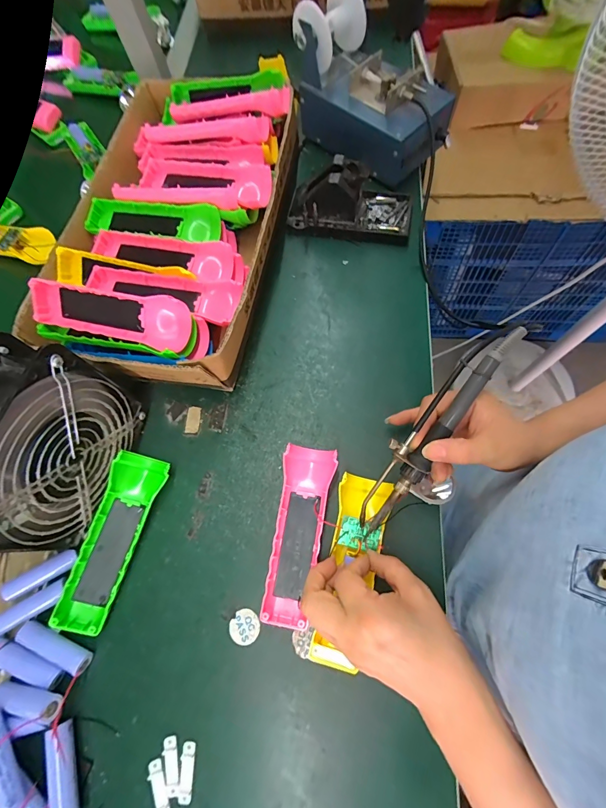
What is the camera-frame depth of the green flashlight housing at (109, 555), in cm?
32.8
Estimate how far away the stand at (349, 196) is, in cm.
44.2
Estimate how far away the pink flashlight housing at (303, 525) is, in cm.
32.6
